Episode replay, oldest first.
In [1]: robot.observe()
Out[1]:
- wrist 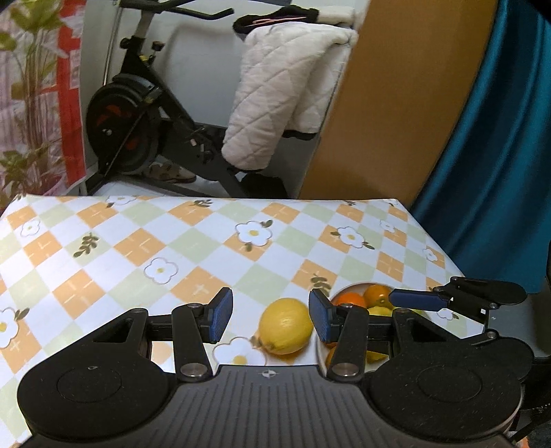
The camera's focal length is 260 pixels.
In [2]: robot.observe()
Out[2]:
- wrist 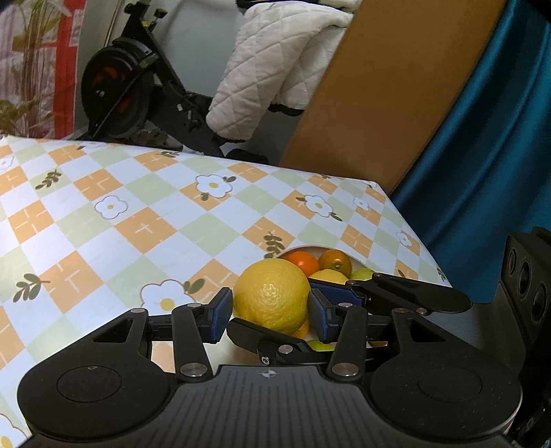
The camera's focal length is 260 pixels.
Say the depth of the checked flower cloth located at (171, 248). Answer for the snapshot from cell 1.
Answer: 332 mm.
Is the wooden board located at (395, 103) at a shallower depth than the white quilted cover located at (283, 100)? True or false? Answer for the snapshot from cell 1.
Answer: True.
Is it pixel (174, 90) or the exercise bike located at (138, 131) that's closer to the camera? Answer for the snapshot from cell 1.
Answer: The exercise bike located at (138, 131).
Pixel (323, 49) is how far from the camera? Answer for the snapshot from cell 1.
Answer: 574 mm.
